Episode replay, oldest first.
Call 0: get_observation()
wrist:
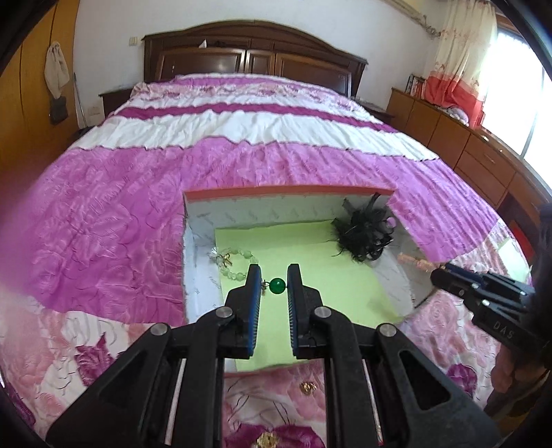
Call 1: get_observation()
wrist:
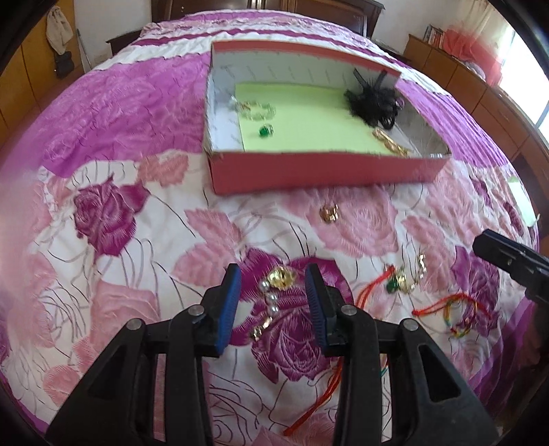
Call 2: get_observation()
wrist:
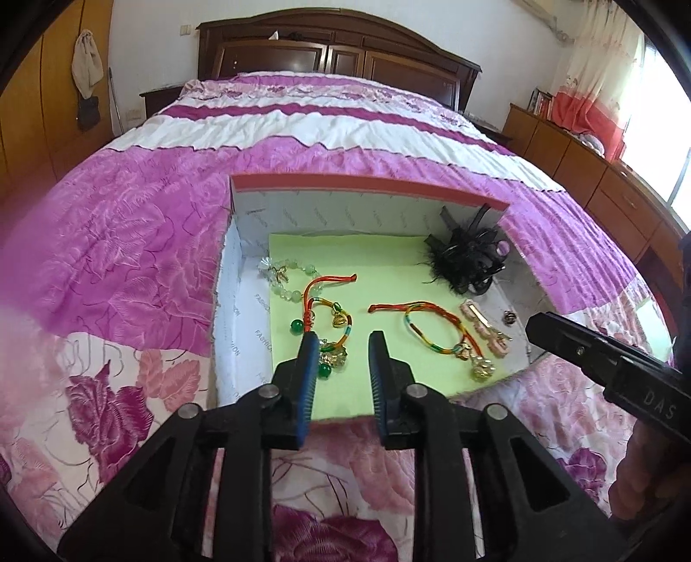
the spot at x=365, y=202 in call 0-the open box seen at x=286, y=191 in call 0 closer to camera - The open box seen at x=286, y=191 in call 0
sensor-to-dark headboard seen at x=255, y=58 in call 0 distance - 1.374 m
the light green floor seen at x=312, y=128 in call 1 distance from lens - 0.225 m
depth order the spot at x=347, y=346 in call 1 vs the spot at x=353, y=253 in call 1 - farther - The spot at x=353, y=253 in call 1
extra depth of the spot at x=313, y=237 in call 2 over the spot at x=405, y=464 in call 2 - 0.101 m
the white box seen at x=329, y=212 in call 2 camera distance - 0.222 m
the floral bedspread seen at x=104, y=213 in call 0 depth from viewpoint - 0.237 m
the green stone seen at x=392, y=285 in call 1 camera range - 0.141 m
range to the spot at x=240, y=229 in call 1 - 0.151 m
